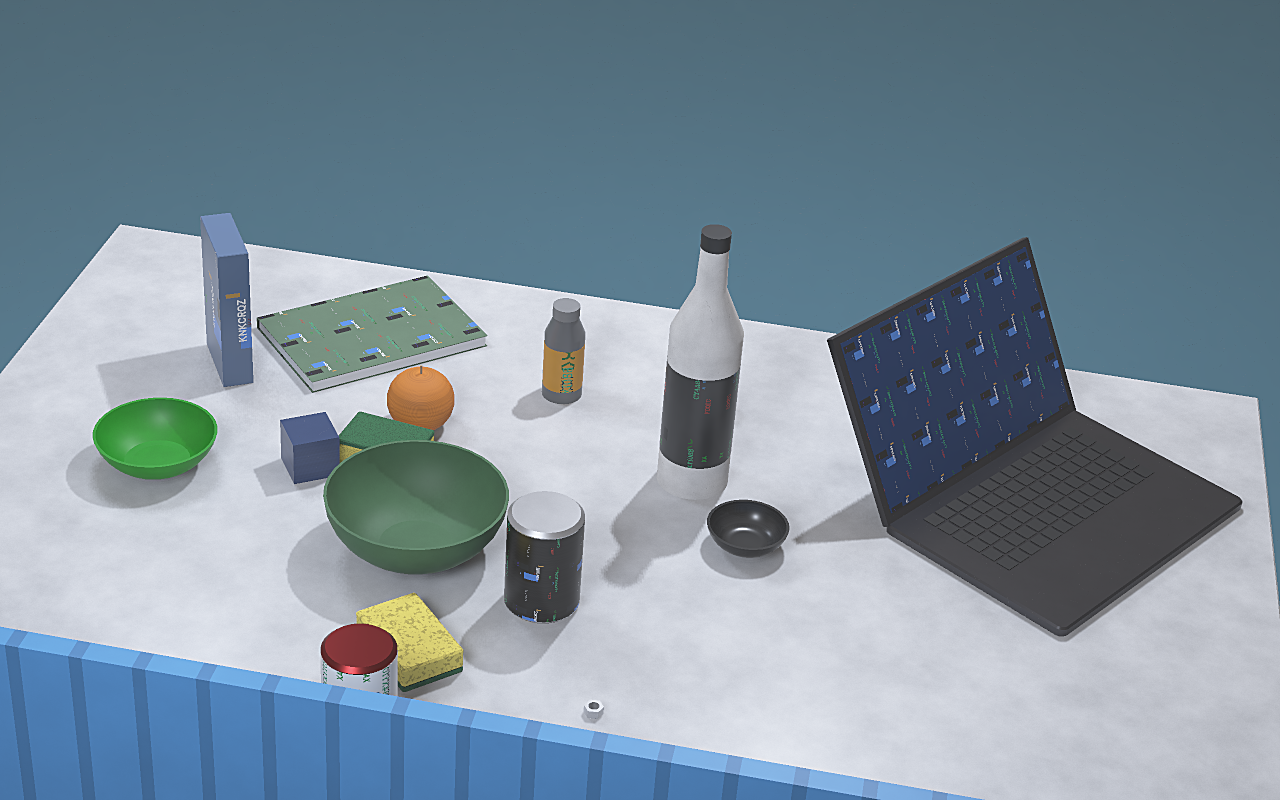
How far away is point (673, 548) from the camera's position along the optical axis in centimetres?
219.7

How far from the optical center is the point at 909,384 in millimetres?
2264

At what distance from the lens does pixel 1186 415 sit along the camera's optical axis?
2.467 m

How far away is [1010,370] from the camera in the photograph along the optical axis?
2370 millimetres

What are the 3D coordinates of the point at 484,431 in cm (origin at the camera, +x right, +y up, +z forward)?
(-16.9, -3.4, 234.7)

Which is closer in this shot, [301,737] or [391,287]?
[301,737]

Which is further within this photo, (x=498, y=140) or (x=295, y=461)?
(x=498, y=140)

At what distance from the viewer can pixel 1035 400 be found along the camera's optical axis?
2.395 metres

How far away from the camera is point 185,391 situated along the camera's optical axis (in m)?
2.372

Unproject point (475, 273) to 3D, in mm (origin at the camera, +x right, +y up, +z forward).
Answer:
(-298, 230, 3922)

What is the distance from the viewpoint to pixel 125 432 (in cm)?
227.4

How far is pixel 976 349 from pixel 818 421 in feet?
0.643

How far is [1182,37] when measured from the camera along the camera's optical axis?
16.490ft

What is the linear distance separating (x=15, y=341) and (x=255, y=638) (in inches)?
69.62

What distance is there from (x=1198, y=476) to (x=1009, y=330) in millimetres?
258

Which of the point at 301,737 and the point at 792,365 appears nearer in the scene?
the point at 301,737

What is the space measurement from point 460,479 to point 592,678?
0.295m
